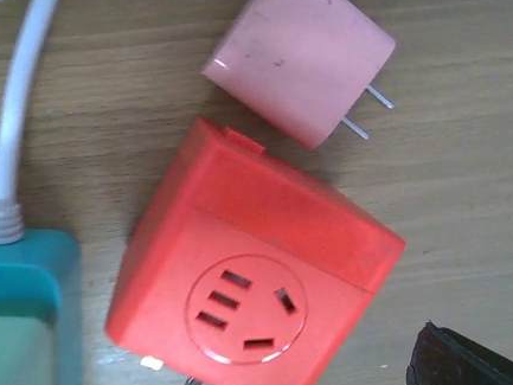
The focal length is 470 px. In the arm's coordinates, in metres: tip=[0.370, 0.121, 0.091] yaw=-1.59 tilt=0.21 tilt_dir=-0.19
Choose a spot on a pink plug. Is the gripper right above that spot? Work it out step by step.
Pink plug: at (302, 46)
Spot straight below the gripper: (196, 306)
Offset right in the picture ~ 0.033 m
Offset up in the picture ~ 0.064 m
Picture right, in the arm's axes = (cos(yaw), sin(yaw)) = (cos(-1.59), sin(-1.59)) = (-0.019, -1.000)
Picture up, in the arm's axes = (-sin(yaw), cos(yaw)) = (1.000, -0.019)
Move = offset right * picture right + offset up * picture up = 0.033 * (-0.019, -1.000) + 0.064 * (1.000, -0.019) = (0.063, -0.034) m
Target = tip + move = (0.370, 0.121) + (0.063, -0.034) = (0.433, 0.087) m
Distance to move = sqrt(0.063**2 + (-0.034)**2) = 0.072 m
Lined up (within 0.02 m)? 0.072 >= 0.02, so no
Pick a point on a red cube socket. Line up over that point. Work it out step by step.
Red cube socket: at (255, 289)
Spot straight below the gripper: (196, 306)
Offset right in the picture ~ 0.015 m
Offset up in the picture ~ 0.004 m
Picture right, in the arm's axes = (cos(yaw), sin(yaw)) = (cos(-1.59), sin(-1.59)) = (-0.019, -1.000)
Picture up, in the arm's axes = (-sin(yaw), cos(yaw)) = (1.000, -0.019)
Move = offset right * picture right + offset up * picture up = 0.015 * (-0.019, -1.000) + 0.004 * (1.000, -0.019) = (0.004, -0.015) m
Target = tip + move = (0.370, 0.121) + (0.004, -0.015) = (0.374, 0.106) m
Distance to move = sqrt(0.004**2 + (-0.015)**2) = 0.016 m
Already lined up (within 0.02 m)? 0.016 < 0.02, so yes
